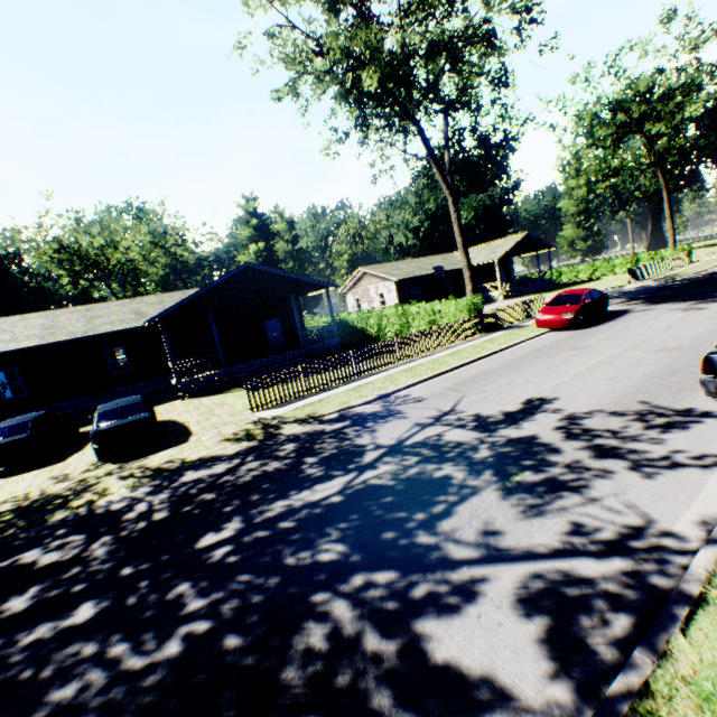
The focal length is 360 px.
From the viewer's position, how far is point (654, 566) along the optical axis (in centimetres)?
400

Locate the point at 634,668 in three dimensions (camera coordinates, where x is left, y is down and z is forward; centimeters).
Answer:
(-230, 258, 298)

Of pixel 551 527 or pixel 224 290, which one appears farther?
pixel 224 290

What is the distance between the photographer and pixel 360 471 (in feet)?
24.6

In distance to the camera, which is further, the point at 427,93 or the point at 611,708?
the point at 427,93

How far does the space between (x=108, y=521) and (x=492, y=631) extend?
25.4 ft

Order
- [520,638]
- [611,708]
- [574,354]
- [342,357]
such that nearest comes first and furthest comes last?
[611,708]
[520,638]
[574,354]
[342,357]

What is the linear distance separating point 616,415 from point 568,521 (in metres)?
3.96

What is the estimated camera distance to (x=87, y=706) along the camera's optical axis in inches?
146

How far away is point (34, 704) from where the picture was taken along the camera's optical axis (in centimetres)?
386

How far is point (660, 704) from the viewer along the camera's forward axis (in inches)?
107

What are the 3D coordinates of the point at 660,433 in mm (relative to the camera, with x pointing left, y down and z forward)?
(-5599, 1382, 6648)

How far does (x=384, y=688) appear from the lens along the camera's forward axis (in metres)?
3.32

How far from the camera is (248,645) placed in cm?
403

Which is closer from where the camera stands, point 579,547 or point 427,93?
point 579,547

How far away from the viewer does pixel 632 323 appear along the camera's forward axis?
15883 mm

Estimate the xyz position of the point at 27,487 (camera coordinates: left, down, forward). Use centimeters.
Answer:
(989, 387, 1071)

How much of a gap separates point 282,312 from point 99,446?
17.6m

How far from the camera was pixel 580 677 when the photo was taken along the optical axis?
310 centimetres

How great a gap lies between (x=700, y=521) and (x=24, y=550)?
37.1 feet

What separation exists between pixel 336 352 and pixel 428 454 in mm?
17139

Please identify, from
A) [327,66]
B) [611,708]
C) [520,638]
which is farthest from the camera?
[327,66]

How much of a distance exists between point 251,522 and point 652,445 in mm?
7235
